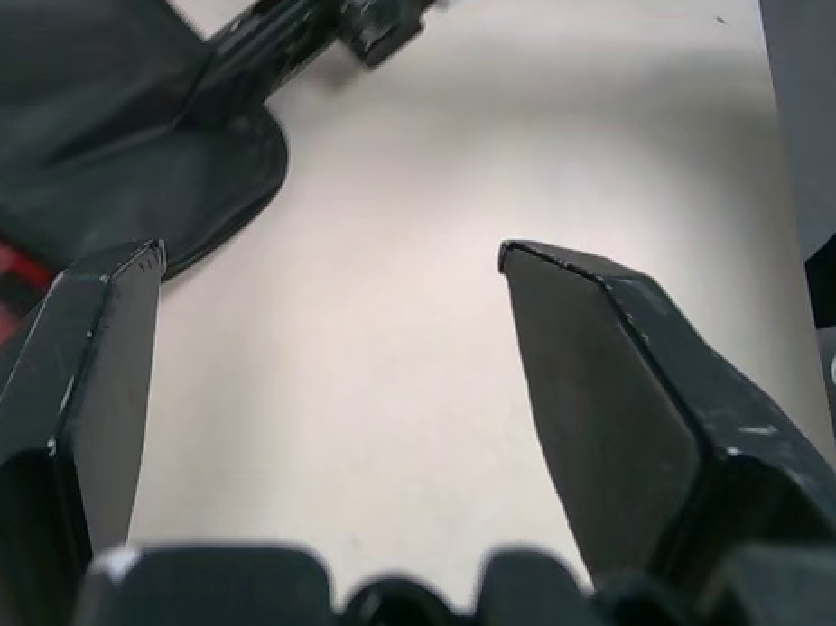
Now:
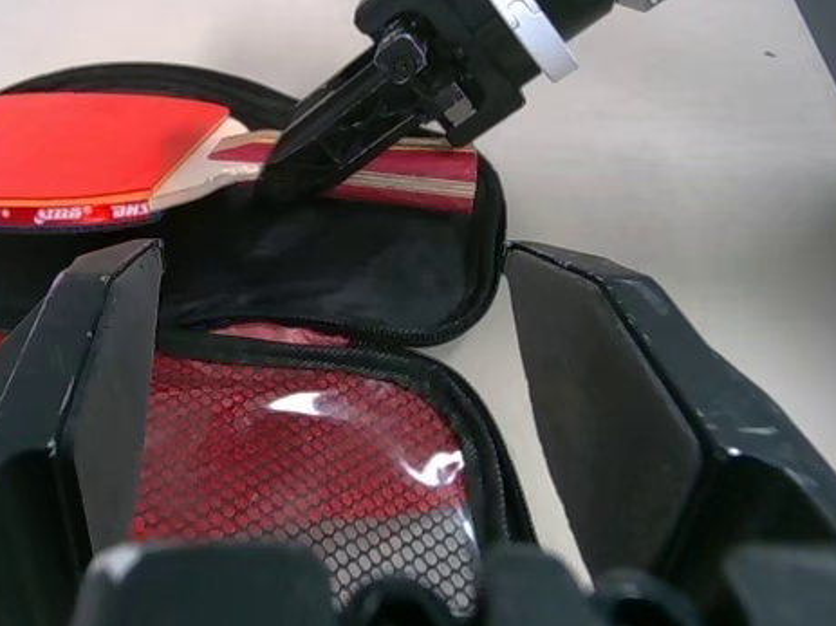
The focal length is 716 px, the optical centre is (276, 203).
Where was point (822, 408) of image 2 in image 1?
[672, 267]
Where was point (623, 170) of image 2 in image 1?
[564, 71]
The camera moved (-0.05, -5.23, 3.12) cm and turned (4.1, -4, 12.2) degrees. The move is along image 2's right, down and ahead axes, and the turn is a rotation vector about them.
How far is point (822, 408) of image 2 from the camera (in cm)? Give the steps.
Same point in image 1: (672, 267)
Lens distortion: too large to triangulate
Depth by eye ≈ 20.6 cm
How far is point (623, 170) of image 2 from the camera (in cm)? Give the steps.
Same point in image 1: (564, 71)
Lens distortion: small
With the camera's turn undone = (564, 71) rotated by (-4.1, 4, -12.2) degrees = (589, 56)
Parallax in y = 56 - 170 = -114 px
Pixels from centre = 56 - 203 = -147 px
Depth = (focal length * move down - pixels from centre * move ahead) / parallax = (716 * (-5.23) - (-147) * 3.12) / (-114) = (-3744.68 - (-458.64)) / (-114) = -3286.04 / (-114) = 28.8 cm
